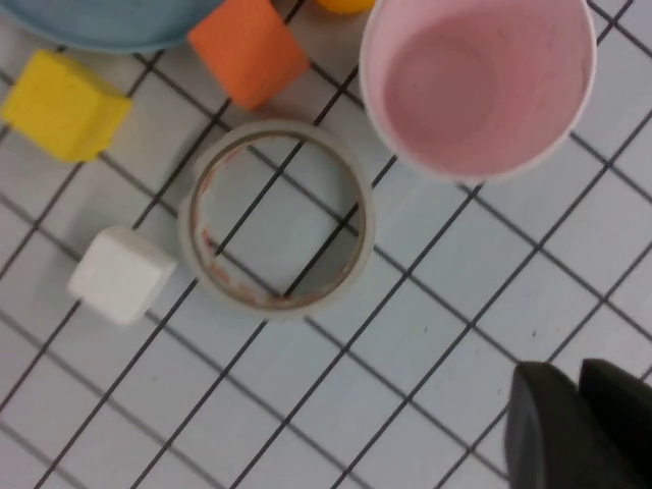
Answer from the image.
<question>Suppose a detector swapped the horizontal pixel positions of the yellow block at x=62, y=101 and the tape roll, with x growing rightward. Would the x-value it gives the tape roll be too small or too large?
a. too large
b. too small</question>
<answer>b</answer>
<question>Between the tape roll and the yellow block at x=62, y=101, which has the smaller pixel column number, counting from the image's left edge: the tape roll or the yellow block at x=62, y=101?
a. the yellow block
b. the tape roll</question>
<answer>a</answer>
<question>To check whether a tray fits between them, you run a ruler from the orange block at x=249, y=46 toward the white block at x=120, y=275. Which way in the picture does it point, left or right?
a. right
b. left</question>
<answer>b</answer>
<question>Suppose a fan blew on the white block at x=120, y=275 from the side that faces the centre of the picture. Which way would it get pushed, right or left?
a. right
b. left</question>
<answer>b</answer>
